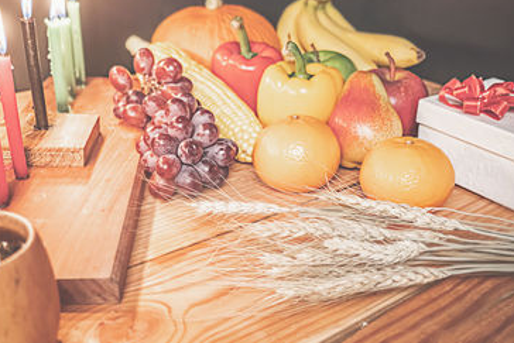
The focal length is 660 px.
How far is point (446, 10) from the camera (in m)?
0.775
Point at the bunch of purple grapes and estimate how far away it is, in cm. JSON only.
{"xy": [171, 127], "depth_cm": 52.5}
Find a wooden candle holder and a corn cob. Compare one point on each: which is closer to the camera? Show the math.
Wooden candle holder: pixel (81, 194), depth ≈ 49.6 cm
Corn cob: pixel (211, 96), depth ≈ 62.4 cm
Comparison: 49.6 < 62.4
Answer: wooden candle holder
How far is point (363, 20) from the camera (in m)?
0.914
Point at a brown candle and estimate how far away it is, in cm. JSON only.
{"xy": [33, 55], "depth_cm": 52.8}
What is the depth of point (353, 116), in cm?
56.7
